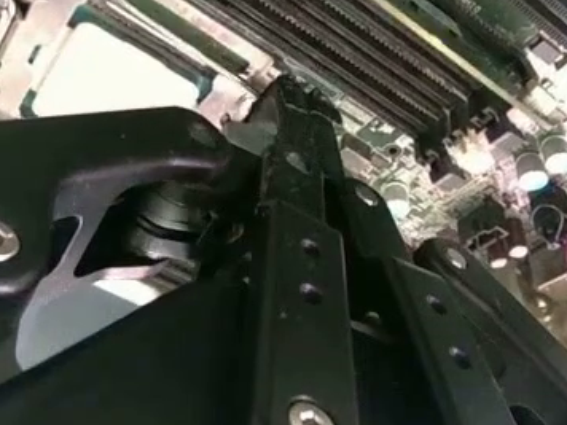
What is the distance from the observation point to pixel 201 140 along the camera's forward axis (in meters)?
0.107

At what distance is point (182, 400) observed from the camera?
0.069 metres

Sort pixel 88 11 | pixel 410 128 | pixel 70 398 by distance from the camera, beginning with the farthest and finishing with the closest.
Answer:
pixel 410 128 → pixel 88 11 → pixel 70 398

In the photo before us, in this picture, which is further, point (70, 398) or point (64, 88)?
point (64, 88)

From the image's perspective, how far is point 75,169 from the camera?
8.5 centimetres

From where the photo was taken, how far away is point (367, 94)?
17.6 centimetres

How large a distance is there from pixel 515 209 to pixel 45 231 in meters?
0.169

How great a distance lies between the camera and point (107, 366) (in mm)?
68

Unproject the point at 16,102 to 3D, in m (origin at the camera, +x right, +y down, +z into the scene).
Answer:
(-0.080, -0.033, 0.184)

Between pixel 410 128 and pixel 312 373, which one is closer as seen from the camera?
pixel 312 373

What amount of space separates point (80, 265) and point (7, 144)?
0.025m

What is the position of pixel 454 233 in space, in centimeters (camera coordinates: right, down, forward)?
(5.8, 0.7, 22.0)

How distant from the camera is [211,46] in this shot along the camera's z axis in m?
0.170

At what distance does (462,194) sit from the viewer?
20.6cm

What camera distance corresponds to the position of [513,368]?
0.103m

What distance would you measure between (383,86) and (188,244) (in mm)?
88

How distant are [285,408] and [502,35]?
129 mm

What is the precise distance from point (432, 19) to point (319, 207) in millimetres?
77

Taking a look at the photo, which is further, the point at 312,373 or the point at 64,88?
the point at 64,88

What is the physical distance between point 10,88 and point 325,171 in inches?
4.19

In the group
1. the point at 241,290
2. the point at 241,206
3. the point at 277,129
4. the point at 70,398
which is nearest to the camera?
the point at 70,398

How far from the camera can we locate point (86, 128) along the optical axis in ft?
0.306

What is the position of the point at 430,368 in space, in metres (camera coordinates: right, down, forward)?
(0.018, 0.019, 0.081)
